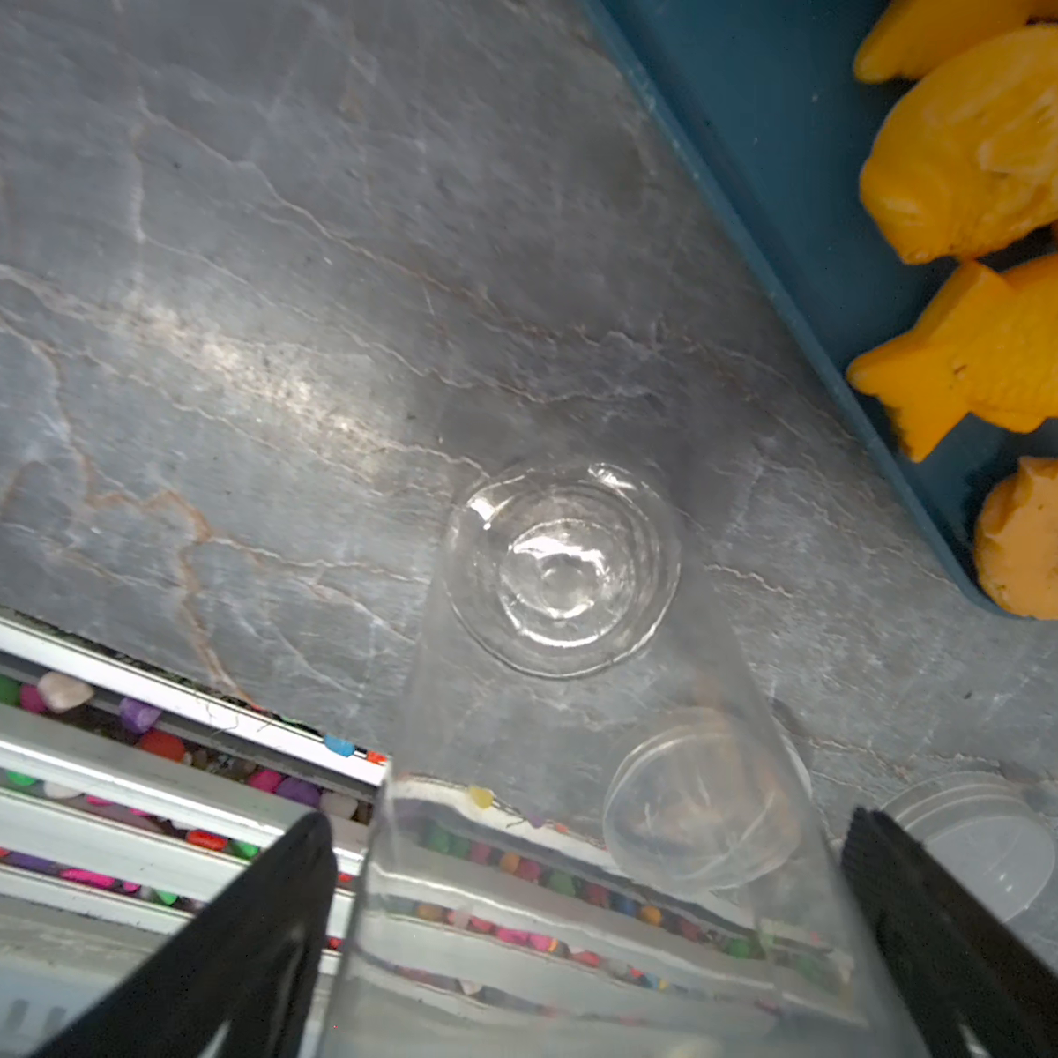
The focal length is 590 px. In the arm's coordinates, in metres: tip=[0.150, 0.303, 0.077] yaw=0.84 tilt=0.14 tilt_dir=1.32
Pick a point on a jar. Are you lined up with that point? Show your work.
Jar: at (564, 566)
Spot straight below the gripper: (562, 615)
Offset right in the image ≈ 0.001 m
Offset up in the image ≈ 0.013 m
Image right, in the arm's axes = (cos(yaw), sin(yaw)) = (cos(0.84), sin(0.84)) = (0.667, 0.745)
Image up, in the arm's axes = (-sin(yaw), cos(yaw)) = (-0.745, 0.667)
Move = offset right × image right + offset up × image up = 0.001 × (0.667, 0.745) + 0.013 × (-0.745, 0.667) = (-0.009, 0.009) m
Target = tip + move = (0.150, 0.303) + (-0.009, 0.009) = (0.141, 0.312) m
Distance to move = √((-0.009)² + 0.009²) = 0.013 m
Lined up (within 0.02 m)? 0.013 < 0.02, so yes
